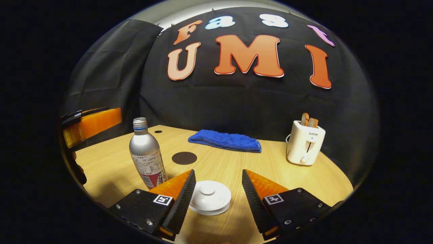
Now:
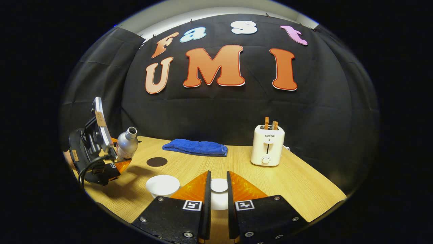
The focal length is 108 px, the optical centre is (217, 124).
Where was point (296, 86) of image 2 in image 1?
[330, 85]
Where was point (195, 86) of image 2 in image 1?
[228, 74]
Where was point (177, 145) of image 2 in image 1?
[205, 137]
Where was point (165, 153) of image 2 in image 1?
[192, 146]
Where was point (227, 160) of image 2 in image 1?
[263, 156]
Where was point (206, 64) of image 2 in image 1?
[240, 51]
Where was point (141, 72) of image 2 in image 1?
[162, 58]
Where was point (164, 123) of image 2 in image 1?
[189, 112]
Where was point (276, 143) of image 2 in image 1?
[317, 142]
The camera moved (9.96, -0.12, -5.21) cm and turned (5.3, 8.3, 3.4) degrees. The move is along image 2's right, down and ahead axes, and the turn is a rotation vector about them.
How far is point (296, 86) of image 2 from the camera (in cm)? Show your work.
Same point in image 1: (330, 85)
Lens distortion: too large to triangulate
Depth by eye ≈ 43.4 cm
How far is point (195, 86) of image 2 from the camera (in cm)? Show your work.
Same point in image 1: (228, 74)
Lens distortion: too large to triangulate
Depth by eye ≈ 62.4 cm
